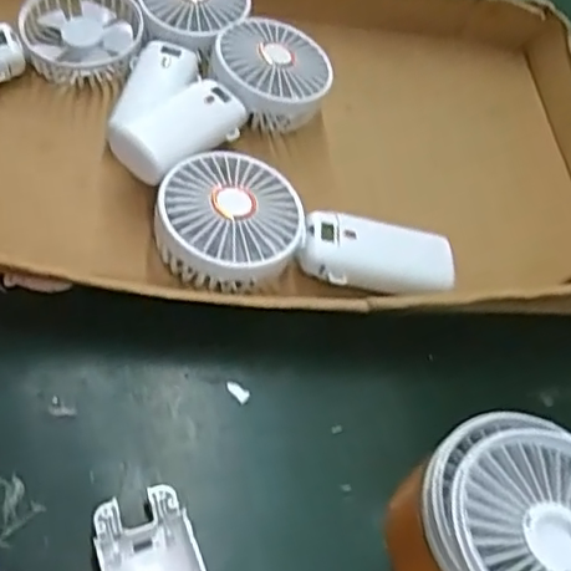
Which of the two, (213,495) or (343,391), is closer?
(213,495)

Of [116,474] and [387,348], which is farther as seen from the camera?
[387,348]

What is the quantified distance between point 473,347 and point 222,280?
6.21 inches

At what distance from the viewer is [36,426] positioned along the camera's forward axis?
36.9 centimetres

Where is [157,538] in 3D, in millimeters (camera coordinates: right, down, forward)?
(-63, 121, 352)

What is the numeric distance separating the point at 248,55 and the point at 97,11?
127 mm

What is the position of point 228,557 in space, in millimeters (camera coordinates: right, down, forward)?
(-29, 131, 359)

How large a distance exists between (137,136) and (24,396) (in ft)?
0.538

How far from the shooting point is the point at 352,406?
416 mm

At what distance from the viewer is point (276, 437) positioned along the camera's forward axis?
39.6cm

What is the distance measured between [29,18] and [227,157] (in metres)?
0.199

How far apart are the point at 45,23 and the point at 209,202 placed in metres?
0.223

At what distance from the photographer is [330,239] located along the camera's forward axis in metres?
0.432

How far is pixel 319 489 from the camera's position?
38.7 centimetres

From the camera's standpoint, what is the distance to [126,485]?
1.196 feet

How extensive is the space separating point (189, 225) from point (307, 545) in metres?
0.177

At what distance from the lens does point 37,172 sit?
1.493 ft

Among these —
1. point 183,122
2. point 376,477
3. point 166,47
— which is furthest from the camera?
point 166,47

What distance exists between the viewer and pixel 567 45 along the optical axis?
0.561m

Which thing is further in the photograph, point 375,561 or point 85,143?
point 85,143

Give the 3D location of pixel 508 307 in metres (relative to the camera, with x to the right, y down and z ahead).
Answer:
(0.130, 0.012, 0.440)

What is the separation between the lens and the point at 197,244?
0.399m

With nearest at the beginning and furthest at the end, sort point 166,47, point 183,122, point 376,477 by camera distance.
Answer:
point 376,477
point 183,122
point 166,47
